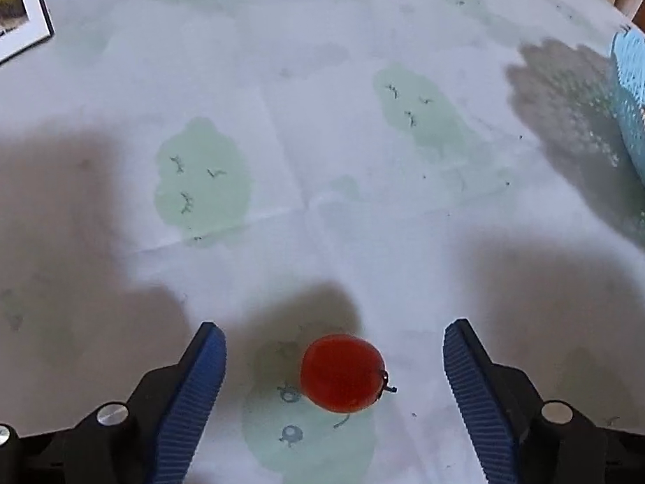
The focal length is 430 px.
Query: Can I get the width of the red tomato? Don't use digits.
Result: one inch
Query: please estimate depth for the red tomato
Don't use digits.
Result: five inches
